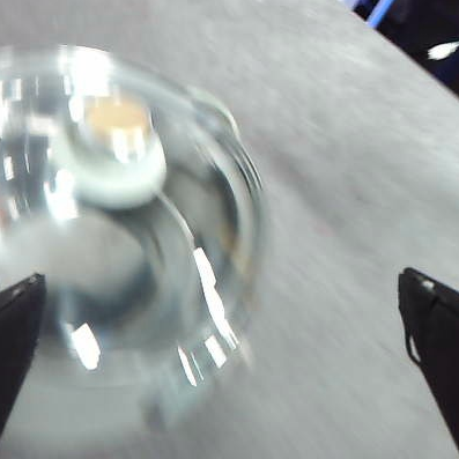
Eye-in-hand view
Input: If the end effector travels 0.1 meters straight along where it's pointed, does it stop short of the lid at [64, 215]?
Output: Yes.
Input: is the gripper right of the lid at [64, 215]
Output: Yes.
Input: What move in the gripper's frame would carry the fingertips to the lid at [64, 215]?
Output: 0.118 meters left; 0.087 meters down; 0.240 meters forward.
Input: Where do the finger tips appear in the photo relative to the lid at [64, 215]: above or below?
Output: Below.
